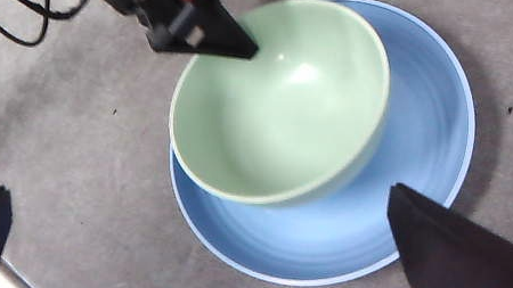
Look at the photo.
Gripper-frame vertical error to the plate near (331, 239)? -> Down by 130 mm
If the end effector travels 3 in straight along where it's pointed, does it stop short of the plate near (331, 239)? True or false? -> True
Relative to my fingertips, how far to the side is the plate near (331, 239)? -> Right by 78 mm
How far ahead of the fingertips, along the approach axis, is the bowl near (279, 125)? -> Roughly 212 mm
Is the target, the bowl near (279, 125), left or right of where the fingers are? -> Right
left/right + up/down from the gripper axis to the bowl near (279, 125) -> Right by 55 mm; down by 86 mm
